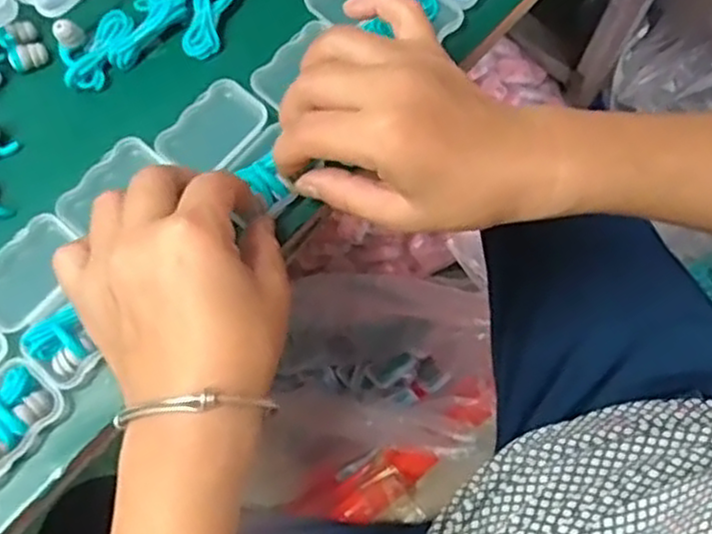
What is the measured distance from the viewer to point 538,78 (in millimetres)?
1118

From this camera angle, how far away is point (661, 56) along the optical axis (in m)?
1.04

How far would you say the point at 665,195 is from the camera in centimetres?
32.8

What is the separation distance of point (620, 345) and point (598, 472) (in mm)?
139

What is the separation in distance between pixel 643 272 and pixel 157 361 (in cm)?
35.3

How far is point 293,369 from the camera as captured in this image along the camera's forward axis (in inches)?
35.43

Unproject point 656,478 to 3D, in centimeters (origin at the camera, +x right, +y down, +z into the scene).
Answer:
(14.7, 10.3, 36.5)

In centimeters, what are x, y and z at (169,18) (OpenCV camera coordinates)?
(-10.3, -13.7, 39.9)

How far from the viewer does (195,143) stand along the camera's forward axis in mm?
398

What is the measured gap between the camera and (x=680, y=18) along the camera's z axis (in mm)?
1042

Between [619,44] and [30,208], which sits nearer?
[30,208]

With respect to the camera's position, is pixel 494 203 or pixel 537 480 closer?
pixel 494 203

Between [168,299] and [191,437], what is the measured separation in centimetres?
5.1

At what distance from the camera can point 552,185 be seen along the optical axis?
12.47 inches

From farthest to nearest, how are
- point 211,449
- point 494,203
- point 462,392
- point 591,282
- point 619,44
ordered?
1. point 619,44
2. point 462,392
3. point 591,282
4. point 494,203
5. point 211,449

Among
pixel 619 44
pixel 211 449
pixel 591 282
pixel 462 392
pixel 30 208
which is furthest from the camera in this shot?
pixel 619 44

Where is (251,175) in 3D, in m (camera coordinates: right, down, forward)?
(-0.052, -0.046, 0.363)

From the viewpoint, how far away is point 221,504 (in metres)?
0.27

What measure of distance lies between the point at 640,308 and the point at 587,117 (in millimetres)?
212

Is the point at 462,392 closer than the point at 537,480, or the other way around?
the point at 537,480

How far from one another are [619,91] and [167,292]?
95.0cm

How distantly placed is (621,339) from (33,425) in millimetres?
369

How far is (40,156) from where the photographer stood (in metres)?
0.39
